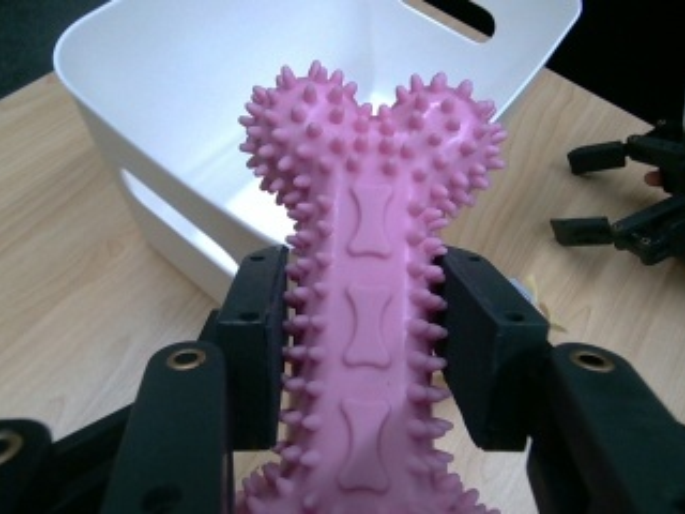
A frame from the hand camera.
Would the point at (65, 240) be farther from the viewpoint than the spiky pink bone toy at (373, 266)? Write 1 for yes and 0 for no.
1
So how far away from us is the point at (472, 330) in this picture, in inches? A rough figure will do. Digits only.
3
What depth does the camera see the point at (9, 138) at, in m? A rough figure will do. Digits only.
0.35
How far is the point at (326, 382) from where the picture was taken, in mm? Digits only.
78
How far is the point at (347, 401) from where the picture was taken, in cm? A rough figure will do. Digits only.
8
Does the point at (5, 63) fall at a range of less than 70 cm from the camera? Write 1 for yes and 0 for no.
0
